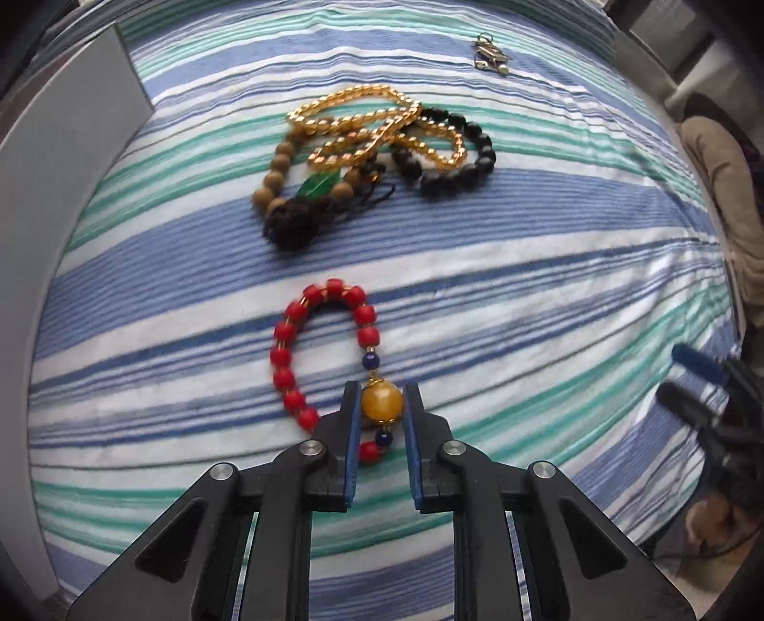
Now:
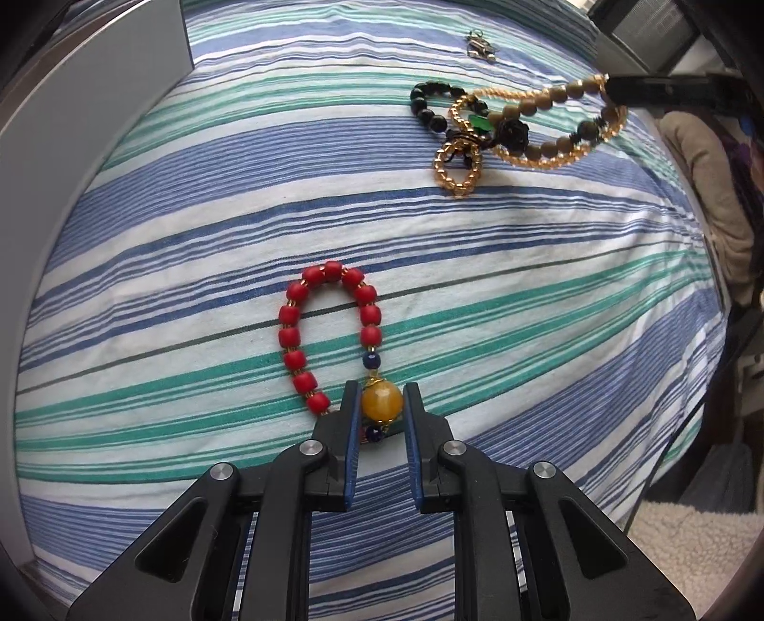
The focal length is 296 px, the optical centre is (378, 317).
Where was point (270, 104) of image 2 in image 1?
[227, 166]
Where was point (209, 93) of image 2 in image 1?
[164, 149]
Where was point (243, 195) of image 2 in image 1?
[199, 305]
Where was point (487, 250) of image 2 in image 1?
[476, 361]
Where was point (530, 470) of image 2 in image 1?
on the gripper
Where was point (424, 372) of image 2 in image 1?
[391, 499]
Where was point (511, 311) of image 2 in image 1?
[496, 429]
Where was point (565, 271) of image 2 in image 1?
[569, 365]
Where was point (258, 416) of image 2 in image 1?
hidden
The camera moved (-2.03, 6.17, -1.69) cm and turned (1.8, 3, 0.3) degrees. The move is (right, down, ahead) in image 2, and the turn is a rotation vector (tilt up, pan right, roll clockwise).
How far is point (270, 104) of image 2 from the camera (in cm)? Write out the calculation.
Match in image 1: (227, 166)
Lens distortion: too large to triangulate
Depth ≈ 14.9 cm
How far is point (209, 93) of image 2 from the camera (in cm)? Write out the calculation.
Match in image 1: (164, 149)
Lens distortion: too large to triangulate
Depth ≈ 14.3 cm
